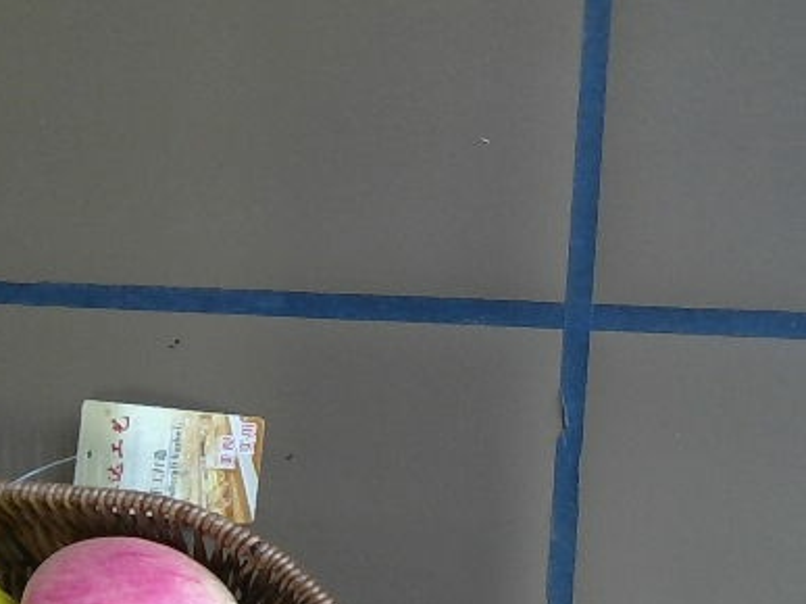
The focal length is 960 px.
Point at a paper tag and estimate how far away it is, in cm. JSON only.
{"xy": [184, 455], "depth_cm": 37.4}
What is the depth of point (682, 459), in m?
0.360
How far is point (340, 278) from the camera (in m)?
0.374
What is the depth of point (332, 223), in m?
0.375
